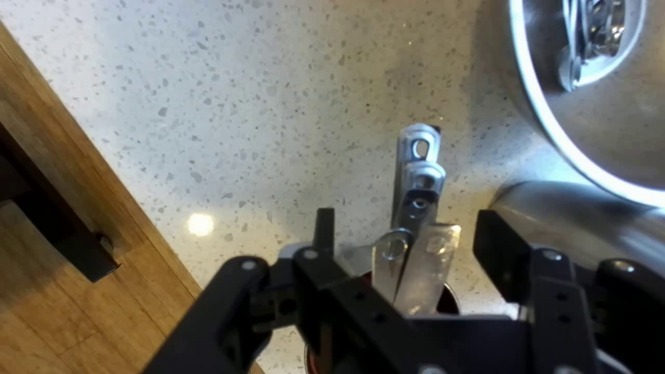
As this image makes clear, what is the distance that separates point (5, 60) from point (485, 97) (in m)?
1.218

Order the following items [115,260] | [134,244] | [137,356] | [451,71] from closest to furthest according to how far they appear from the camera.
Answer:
[451,71] → [115,260] → [134,244] → [137,356]

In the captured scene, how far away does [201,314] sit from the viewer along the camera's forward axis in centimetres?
9.3

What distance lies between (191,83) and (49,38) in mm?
64

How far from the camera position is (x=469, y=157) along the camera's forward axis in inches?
9.06

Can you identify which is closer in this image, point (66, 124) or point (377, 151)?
point (377, 151)

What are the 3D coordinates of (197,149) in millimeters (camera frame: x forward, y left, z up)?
(201, 72, 20)

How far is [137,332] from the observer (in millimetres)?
1189

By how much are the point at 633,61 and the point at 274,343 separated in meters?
0.275

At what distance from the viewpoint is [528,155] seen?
0.237m

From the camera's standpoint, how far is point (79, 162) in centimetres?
105.3

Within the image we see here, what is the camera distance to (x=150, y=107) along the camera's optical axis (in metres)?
0.192

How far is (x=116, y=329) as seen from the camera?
46.24 inches

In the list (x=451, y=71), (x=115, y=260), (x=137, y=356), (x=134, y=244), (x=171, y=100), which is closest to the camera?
(x=171, y=100)

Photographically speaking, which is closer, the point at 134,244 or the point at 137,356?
the point at 134,244

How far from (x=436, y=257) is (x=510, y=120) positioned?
122 millimetres

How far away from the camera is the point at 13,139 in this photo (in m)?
0.933

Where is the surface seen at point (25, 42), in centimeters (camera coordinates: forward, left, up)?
(17.7, 14.3, 6.7)

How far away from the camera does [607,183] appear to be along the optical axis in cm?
16.3

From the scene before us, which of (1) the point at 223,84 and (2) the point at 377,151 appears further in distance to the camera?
(2) the point at 377,151

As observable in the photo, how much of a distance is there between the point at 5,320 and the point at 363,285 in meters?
1.441

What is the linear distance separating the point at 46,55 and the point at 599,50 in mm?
287

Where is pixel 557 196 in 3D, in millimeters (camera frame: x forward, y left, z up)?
(193, -113, -4)
